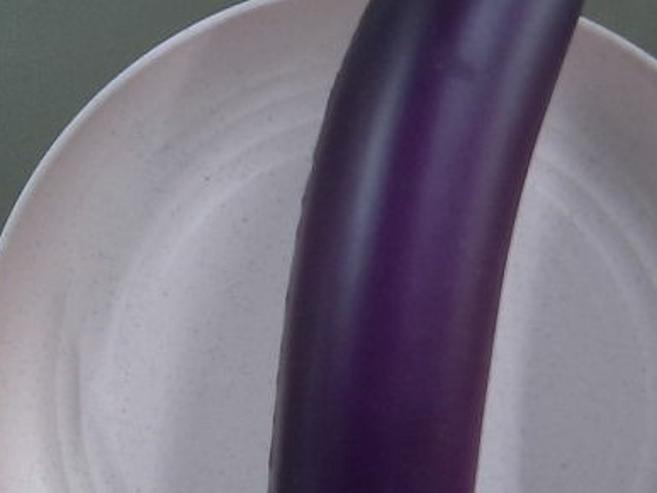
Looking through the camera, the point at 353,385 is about 14.6 cm away.
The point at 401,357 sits 14.6 cm from the camera.
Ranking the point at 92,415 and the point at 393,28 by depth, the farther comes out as the point at 92,415.
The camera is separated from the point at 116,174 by 22.2 cm.
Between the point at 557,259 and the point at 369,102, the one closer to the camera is the point at 369,102.
